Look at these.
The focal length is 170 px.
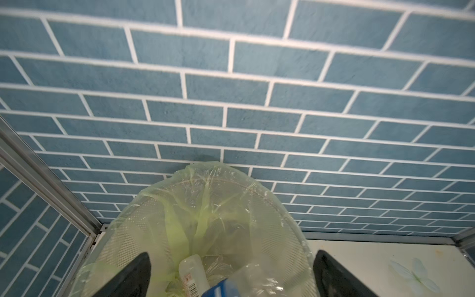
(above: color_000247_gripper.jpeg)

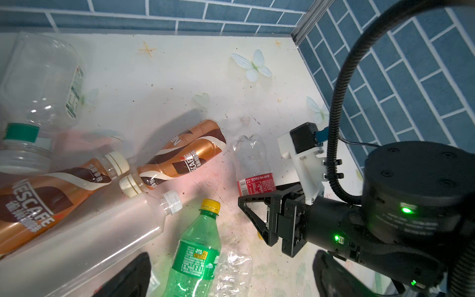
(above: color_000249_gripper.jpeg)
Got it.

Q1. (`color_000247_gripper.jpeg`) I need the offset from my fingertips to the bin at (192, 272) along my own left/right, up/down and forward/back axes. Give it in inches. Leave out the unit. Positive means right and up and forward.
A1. -3.1, -10.4, +6.2

